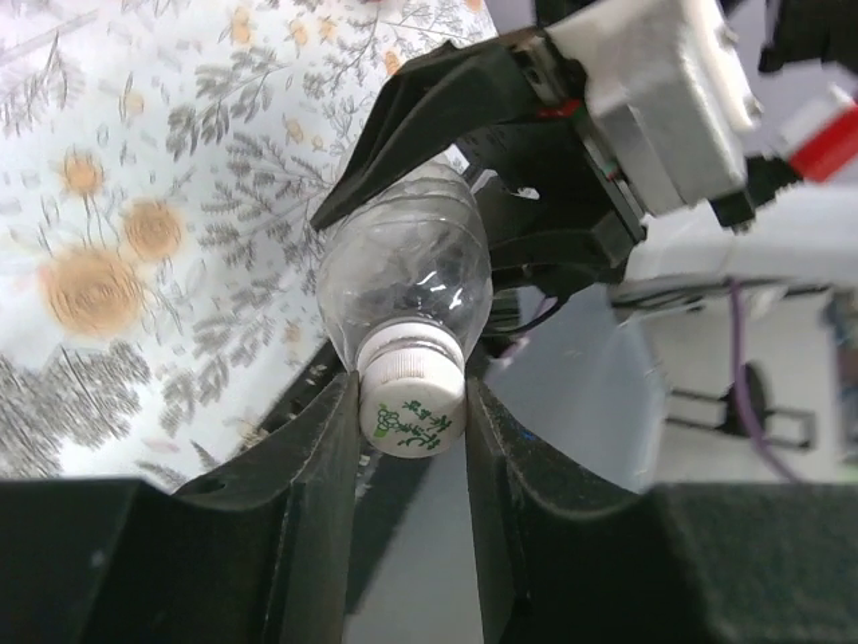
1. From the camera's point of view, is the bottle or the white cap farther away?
The bottle
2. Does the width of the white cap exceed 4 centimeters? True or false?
False
